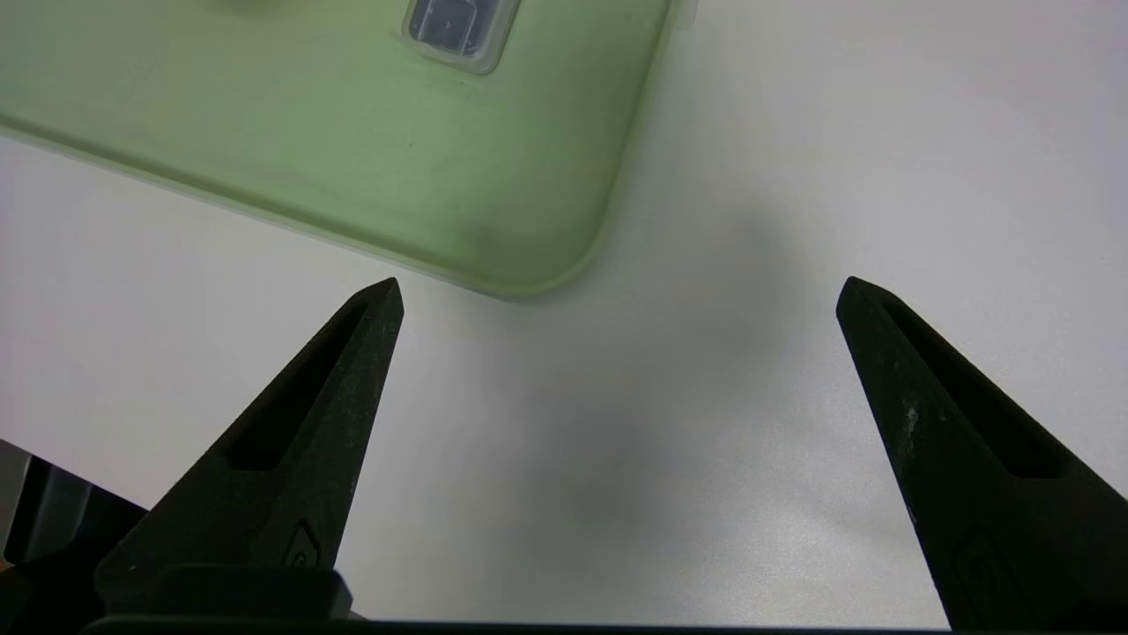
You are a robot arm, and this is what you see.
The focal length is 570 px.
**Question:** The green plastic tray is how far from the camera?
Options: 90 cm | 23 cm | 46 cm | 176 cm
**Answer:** 23 cm

